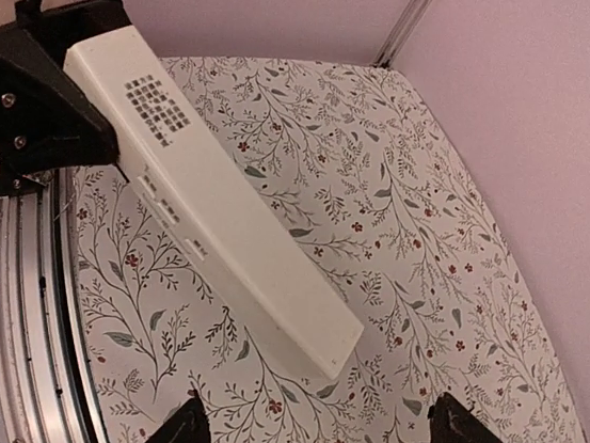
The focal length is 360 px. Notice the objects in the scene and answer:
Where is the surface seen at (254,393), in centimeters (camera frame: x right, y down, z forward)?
(-4.6, 18.7, 36.6)

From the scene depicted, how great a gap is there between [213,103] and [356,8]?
15.71 inches

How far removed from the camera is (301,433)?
35.6 centimetres

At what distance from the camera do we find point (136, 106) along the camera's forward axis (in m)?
0.107

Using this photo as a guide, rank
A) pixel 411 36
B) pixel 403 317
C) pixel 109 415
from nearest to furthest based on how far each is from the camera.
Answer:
pixel 109 415 → pixel 403 317 → pixel 411 36

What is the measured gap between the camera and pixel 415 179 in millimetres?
624

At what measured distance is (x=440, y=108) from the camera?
0.743 meters

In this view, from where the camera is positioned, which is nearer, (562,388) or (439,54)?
(562,388)

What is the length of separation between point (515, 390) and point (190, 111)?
0.601m

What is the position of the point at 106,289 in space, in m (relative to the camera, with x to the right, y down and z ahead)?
(-0.215, 0.076, 0.371)

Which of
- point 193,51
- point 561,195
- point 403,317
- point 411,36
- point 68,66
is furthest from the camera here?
point 411,36

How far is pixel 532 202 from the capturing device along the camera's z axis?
0.575 meters

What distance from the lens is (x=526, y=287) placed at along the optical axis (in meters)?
0.586

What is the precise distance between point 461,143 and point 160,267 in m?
0.632

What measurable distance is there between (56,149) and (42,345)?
30.7 cm

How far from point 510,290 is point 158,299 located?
568 mm

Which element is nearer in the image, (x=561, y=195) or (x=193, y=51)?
(x=561, y=195)

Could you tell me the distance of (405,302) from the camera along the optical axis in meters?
0.486

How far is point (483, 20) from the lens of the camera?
58.4 centimetres

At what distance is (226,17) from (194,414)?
699mm

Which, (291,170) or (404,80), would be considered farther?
(404,80)

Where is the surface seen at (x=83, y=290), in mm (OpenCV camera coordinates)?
(-240, 77, 361)

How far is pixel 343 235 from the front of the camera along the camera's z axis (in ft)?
1.675
